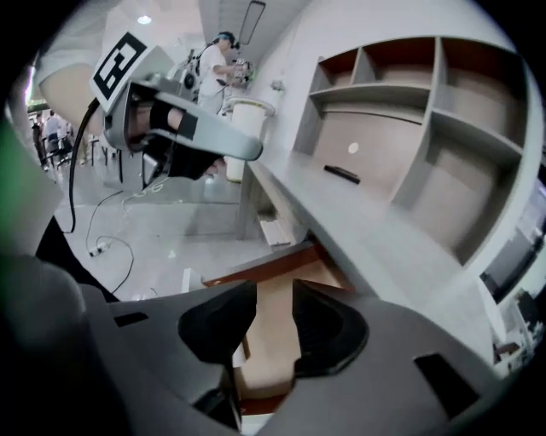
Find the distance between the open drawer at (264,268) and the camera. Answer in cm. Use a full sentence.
From the lens, the open drawer at (264,268) is about 18.4 centimeters away.
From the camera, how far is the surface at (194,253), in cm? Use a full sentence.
Looking through the camera, the surface at (194,253) is about 77.9 centimeters away.
